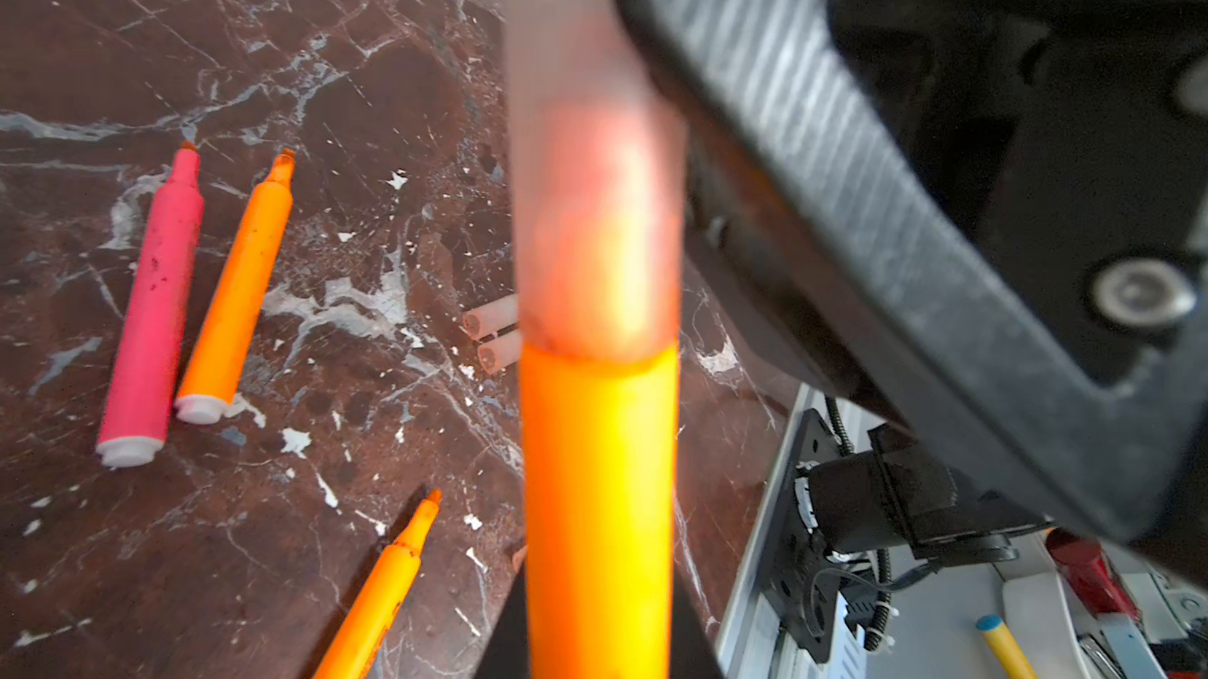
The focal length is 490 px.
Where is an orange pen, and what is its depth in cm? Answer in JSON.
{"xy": [227, 328], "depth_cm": 18.3}
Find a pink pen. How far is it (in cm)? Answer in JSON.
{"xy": [145, 369], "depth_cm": 16.2}
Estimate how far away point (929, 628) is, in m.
0.45
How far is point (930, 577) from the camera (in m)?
0.50
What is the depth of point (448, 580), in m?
0.20
